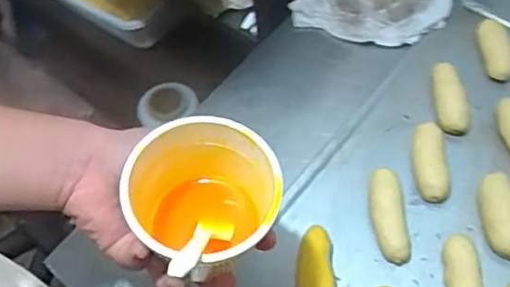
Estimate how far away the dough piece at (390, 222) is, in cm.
52.0
